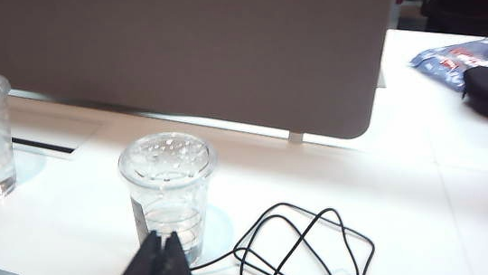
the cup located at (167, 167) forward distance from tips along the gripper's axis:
0.226 meters
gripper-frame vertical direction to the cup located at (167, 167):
down
